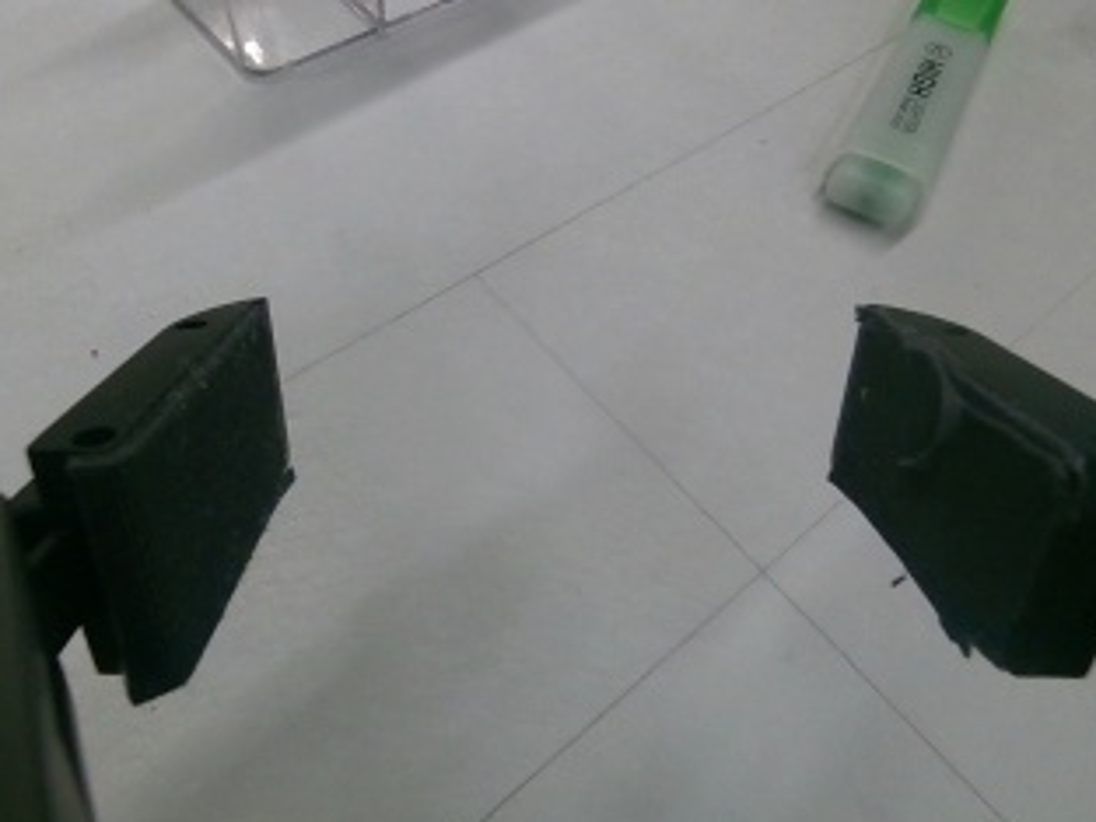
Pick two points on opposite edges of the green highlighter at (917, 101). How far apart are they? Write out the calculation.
Physical size ~ 2.4 cm
Edges: (876, 80), (957, 121)
Apparent size = sqrt((957 - 876)**2 + (121 - 80)**2) = 91 px
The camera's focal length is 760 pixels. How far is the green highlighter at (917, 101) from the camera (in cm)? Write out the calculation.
Depth = focal length * physical size / apparent size = 760 * 2.4 / 91 = 20.0 cm
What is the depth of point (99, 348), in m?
0.164
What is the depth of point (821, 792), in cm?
12.7
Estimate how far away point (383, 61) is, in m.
0.219
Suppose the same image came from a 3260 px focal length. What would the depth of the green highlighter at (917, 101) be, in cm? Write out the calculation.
Depth = focal length * physical size / apparent size = 3260 * 2.4 / 91 = 86.0 cm
